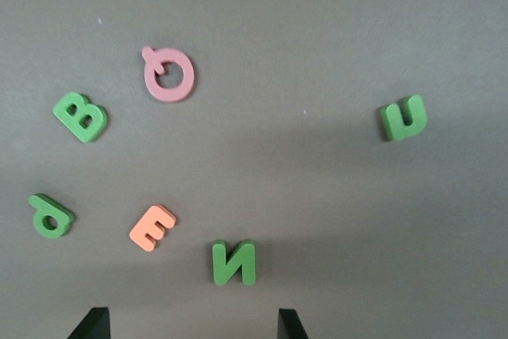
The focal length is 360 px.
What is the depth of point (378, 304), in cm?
26.6
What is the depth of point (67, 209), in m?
0.261
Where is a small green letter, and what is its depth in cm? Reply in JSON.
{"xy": [242, 260], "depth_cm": 25.5}
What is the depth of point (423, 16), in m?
0.222
